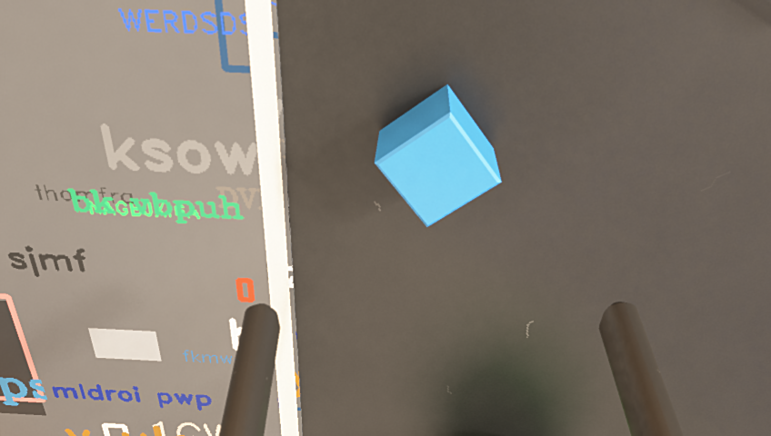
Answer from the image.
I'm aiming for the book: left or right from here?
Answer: Left.
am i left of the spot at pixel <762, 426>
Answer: Yes.
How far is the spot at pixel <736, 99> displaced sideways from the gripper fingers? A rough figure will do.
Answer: Right: 9 cm.
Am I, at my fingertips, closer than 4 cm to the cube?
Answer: No.
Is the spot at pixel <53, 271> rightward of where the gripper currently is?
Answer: No.
